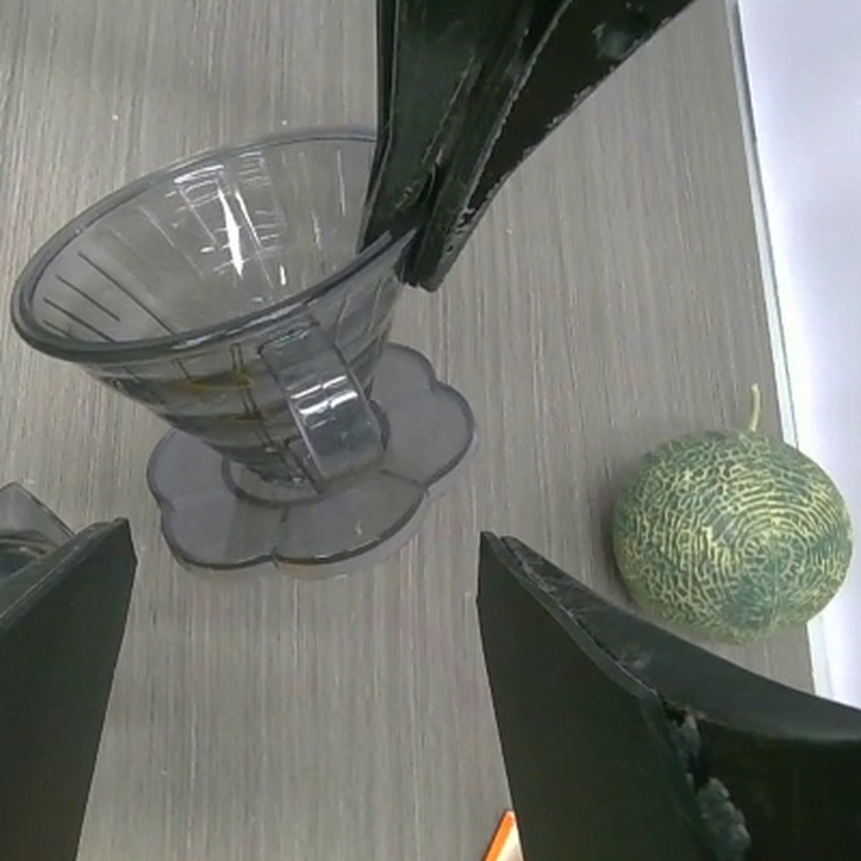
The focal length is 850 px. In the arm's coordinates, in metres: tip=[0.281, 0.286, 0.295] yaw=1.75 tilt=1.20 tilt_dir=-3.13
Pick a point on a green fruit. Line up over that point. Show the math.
Green fruit: pixel (730, 521)
Going straight down, the gripper lands at: (77, 644)
Gap right in the picture ≈ 0.300 m
Gap up in the picture ≈ 0.064 m
Picture right, in the arm's axes = (cos(yaw), sin(yaw)) = (cos(1.75), sin(1.75)) = (-0.178, 0.984)
Picture up, in the arm's axes = (-sin(yaw), cos(yaw)) = (-0.984, -0.178)
Move = gap right · picture right + gap up · picture up = 0.300 · (-0.178, 0.984) + 0.064 · (-0.984, -0.178) = (-0.116, 0.284) m
Target = tip + move = (0.281, 0.286) + (-0.116, 0.284) = (0.165, 0.570) m
Distance to move = √((-0.116)² + 0.284²) = 0.307 m
Lined up before moving (within 0.02 m)? 0.307 ≥ 0.02, so no
